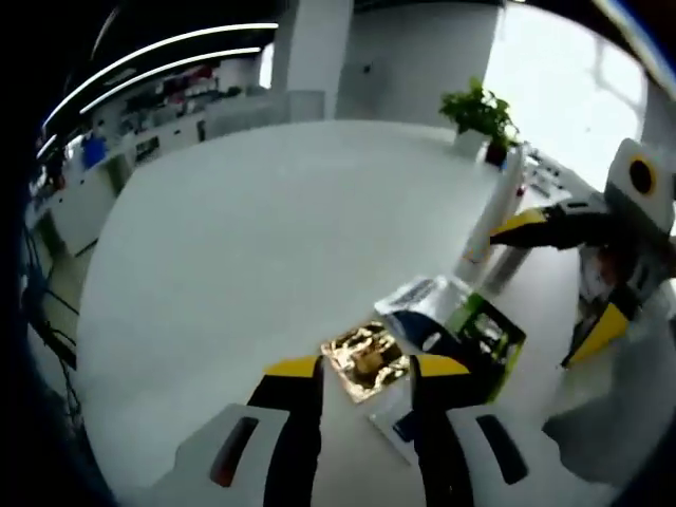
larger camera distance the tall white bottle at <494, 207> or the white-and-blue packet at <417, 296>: The white-and-blue packet.
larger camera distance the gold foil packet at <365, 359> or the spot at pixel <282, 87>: The spot at pixel <282, 87>.
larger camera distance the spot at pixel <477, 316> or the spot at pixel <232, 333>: The spot at pixel <477, 316>.
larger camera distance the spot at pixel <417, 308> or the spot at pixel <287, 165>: The spot at pixel <287, 165>.
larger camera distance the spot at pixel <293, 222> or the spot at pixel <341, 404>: The spot at pixel <293, 222>.
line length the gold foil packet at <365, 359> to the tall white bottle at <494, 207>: 0.196 m.
